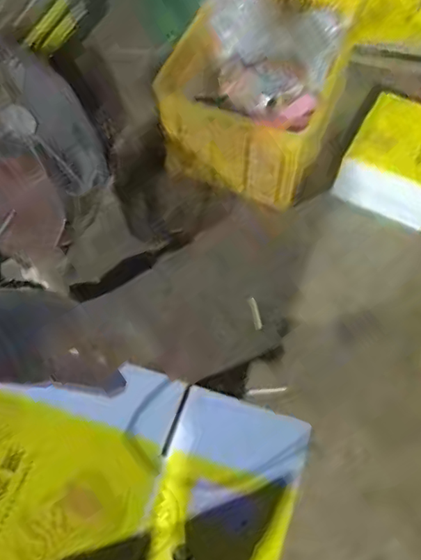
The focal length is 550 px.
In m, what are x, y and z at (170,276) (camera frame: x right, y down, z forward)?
(-0.106, -0.008, 1.486)

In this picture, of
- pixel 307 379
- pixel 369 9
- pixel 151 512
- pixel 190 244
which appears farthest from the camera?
pixel 369 9

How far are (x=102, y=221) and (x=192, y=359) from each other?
445 mm

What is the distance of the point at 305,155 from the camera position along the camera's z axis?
4.725 ft

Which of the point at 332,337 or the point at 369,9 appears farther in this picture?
the point at 369,9

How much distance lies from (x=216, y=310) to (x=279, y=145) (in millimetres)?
466

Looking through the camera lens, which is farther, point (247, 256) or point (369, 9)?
point (369, 9)

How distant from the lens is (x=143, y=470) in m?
0.699

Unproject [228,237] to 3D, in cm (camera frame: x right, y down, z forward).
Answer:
(5.1, -11.6, 150.1)

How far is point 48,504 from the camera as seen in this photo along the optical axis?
68.7 centimetres

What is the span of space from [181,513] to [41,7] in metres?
1.375

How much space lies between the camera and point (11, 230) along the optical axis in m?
1.379

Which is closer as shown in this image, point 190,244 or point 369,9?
point 190,244

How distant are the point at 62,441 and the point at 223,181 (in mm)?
967

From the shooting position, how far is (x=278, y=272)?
1.440 meters

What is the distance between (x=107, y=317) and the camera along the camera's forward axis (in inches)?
56.12

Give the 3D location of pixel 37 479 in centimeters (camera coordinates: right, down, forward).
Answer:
(-21.9, 25.2, 70.0)

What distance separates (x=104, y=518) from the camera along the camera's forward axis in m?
0.675

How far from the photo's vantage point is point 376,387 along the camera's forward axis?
4.370ft

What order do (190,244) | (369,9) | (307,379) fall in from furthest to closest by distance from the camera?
(369,9) > (190,244) > (307,379)

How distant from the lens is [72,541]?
0.667 meters

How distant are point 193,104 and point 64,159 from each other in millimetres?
368

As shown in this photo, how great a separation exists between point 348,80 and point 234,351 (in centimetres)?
104.5
